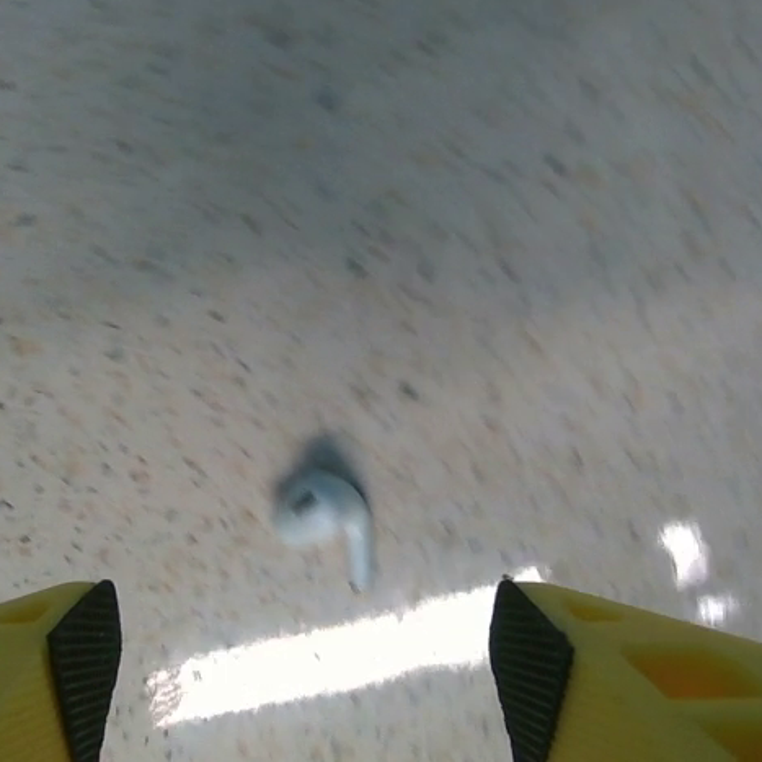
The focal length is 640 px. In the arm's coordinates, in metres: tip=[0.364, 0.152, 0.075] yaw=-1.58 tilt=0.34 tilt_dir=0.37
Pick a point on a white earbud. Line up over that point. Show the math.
White earbud: pixel (325, 514)
Where the gripper would land: (333, 495)
Error right in the image ≈ -0.002 m
Error up in the image ≈ -0.004 m
Image right, in the arm's axes = (cos(yaw), sin(yaw)) = (cos(-1.58), sin(-1.58)) = (-0.009, -1.000)
Image up, in the arm's axes = (-sin(yaw), cos(yaw)) = (1.000, -0.009)
Move = error right × image right + error up × image up = -0.002 × (-0.009, -1.000) + (-0.004) × (1.000, -0.009) = (-0.004, 0.002) m
Target = tip + move = (0.364, 0.152) + (-0.004, 0.002) = (0.360, 0.154) m
Length of the move = √((-0.004)² + 0.002²) = 0.004 m
Lined up to begin with (within 0.02 m)? 0.004 < 0.02, so yes
